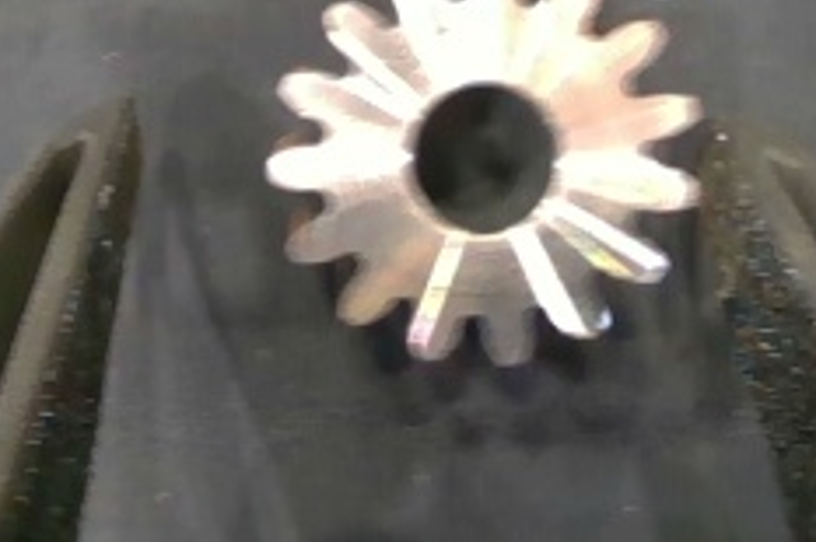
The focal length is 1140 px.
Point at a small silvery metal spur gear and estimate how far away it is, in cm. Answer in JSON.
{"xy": [481, 169], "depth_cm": 12.5}
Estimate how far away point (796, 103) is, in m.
0.14
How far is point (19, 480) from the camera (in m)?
0.08
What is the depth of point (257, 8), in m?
0.14
